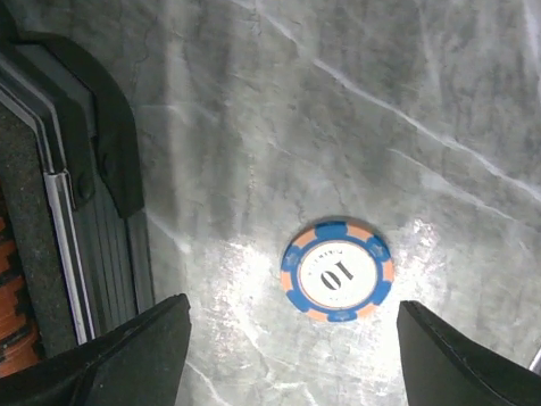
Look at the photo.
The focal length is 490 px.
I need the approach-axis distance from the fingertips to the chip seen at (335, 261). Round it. 3 cm
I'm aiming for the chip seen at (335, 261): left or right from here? right
